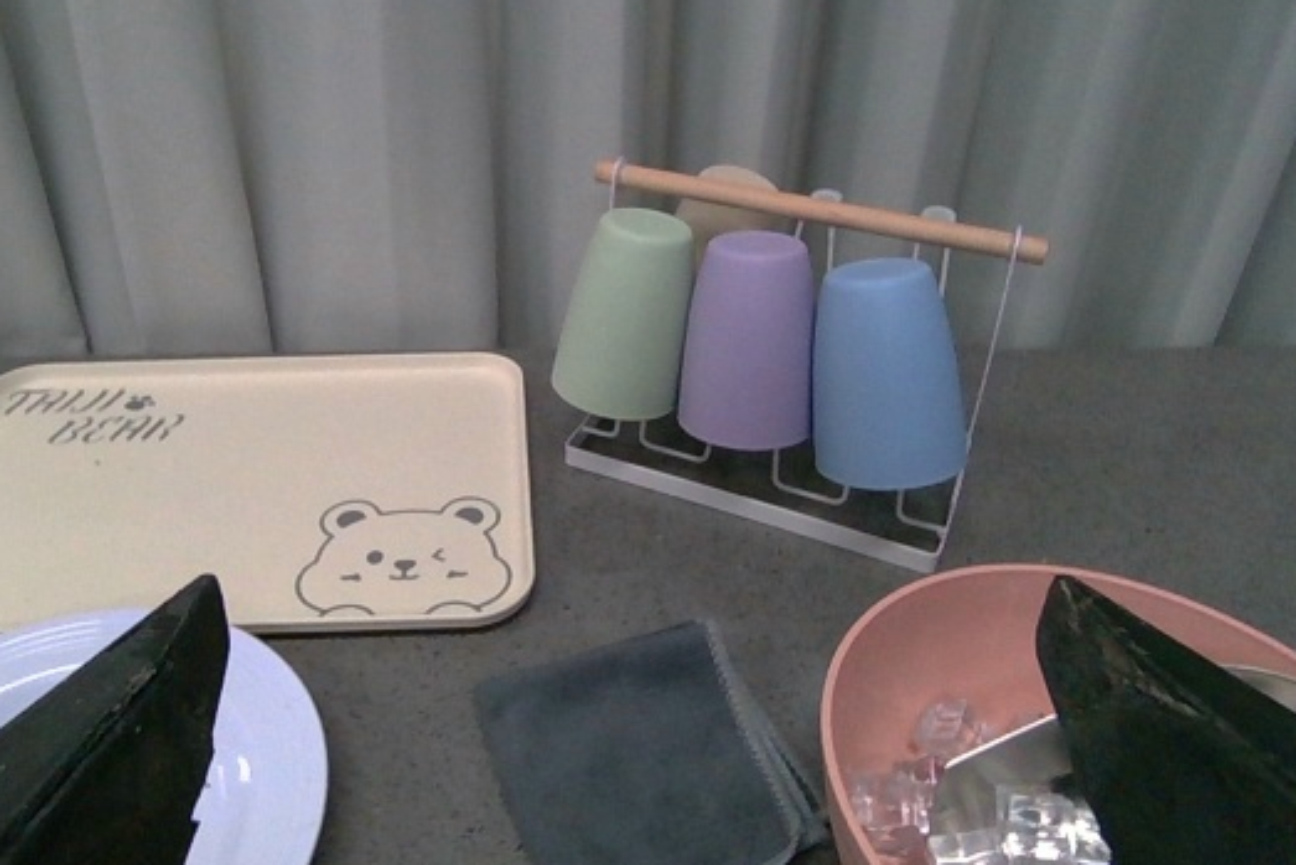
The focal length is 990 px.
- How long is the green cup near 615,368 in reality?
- 12.1 centimetres
